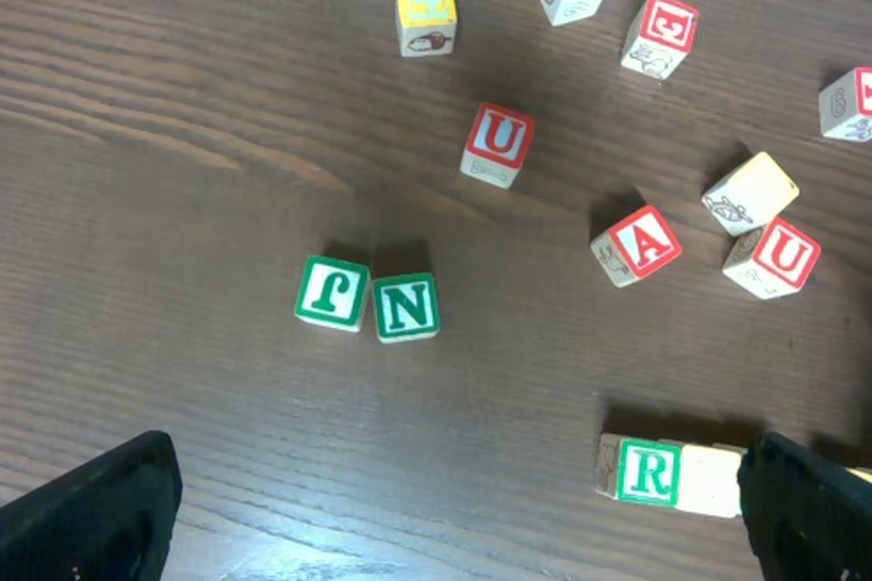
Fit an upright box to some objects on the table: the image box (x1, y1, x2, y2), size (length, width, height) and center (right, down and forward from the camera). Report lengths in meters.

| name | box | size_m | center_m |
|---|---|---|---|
| plain wooden block | [596, 434, 681, 507] | [0.031, 0.028, 0.030] | [0.098, 0.088, 0.285] |
| plain wooden block | [590, 205, 682, 287] | [0.032, 0.030, 0.031] | [0.103, -0.021, 0.301] |
| plain wooden block | [461, 103, 535, 190] | [0.033, 0.031, 0.031] | [0.032, -0.075, 0.306] |
| plain wooden block | [723, 218, 821, 299] | [0.034, 0.033, 0.031] | [0.178, -0.016, 0.305] |
| plain wooden block | [702, 152, 799, 236] | [0.032, 0.032, 0.031] | [0.170, -0.051, 0.310] |

